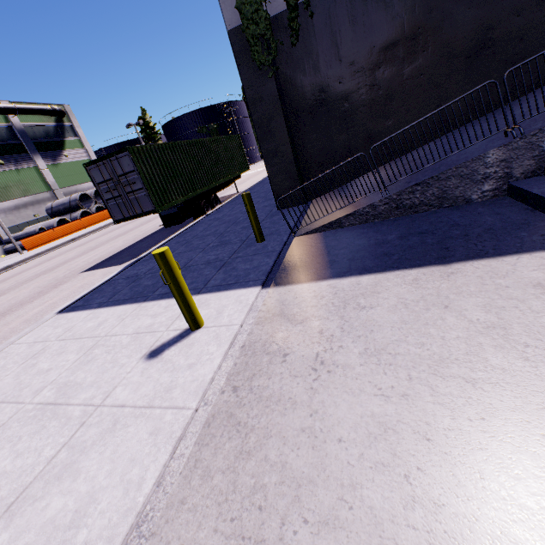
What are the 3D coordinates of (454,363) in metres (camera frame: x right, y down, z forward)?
(1.49, 0.74, 2.24)

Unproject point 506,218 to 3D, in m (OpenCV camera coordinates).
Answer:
(3.58, -0.82, 4.21)

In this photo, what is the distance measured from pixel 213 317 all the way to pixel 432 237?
3.63 m

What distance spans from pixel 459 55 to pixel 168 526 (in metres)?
10.1

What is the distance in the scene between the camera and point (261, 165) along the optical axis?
47.4 meters

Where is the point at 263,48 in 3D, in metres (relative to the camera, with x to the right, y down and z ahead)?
(-0.25, -5.92, 7.28)

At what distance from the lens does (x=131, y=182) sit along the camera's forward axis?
10.2 metres

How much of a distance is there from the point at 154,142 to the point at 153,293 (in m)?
63.2

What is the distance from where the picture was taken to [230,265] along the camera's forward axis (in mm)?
5757

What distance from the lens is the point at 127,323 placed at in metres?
4.67

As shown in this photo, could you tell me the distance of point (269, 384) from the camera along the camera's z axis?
2613 mm

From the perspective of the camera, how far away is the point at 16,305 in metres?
8.99

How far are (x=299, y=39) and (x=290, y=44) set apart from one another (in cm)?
25

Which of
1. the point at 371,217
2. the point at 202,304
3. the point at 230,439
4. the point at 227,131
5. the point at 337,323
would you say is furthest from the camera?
the point at 227,131

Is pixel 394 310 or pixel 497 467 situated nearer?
pixel 497 467

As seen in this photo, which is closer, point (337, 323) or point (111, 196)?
point (337, 323)

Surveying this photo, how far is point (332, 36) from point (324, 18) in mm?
439

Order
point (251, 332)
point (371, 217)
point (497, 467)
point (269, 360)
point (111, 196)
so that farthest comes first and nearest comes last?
point (111, 196), point (371, 217), point (251, 332), point (269, 360), point (497, 467)

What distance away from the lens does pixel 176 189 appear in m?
11.8

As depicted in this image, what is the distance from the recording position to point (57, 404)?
3.20 meters

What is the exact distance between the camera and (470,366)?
2.18 m

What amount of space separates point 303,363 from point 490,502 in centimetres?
156

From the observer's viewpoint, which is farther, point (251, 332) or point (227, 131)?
point (227, 131)
